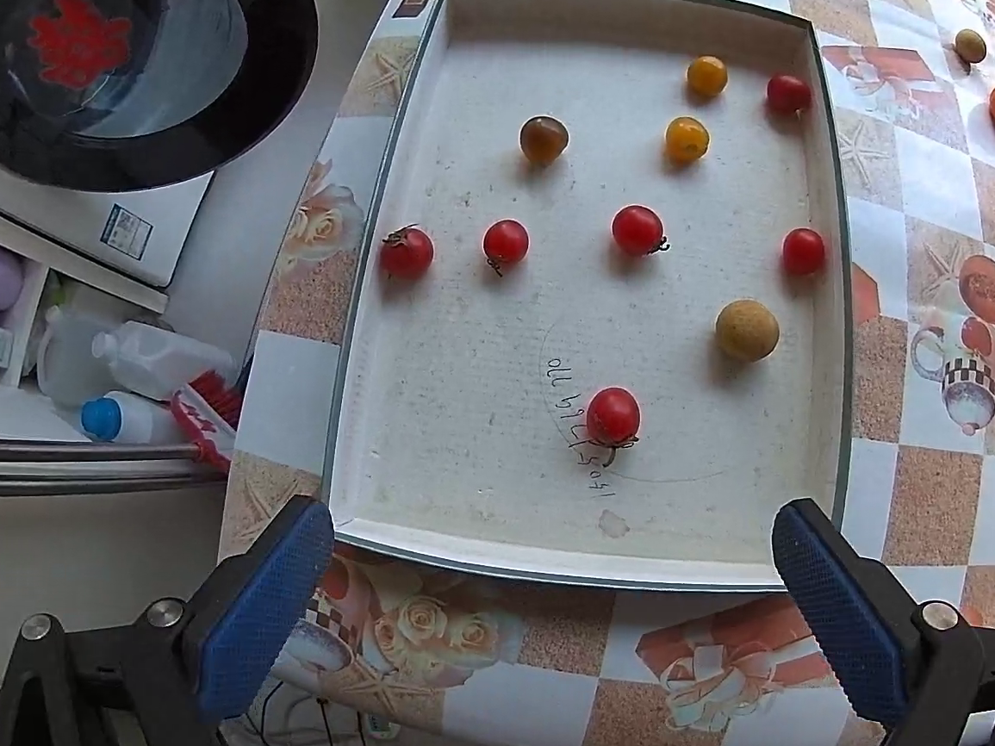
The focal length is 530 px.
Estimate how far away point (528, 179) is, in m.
0.25
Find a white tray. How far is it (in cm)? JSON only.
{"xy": [466, 375], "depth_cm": 23.1}
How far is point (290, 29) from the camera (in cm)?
46.0
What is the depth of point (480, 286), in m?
0.24
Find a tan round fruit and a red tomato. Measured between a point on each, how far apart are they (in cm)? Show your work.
Tan round fruit: pixel (749, 332), depth ≈ 20.7 cm
Red tomato: pixel (404, 254), depth ≈ 22.5 cm
Gap across the image ≈ 14.9 cm
Depth gap = 22.5 − 20.7 = 1.8 cm
Straight-line distance = √(gap across the image² + depth gap²) = √(14.9² + 1.8²) = 15.0 cm
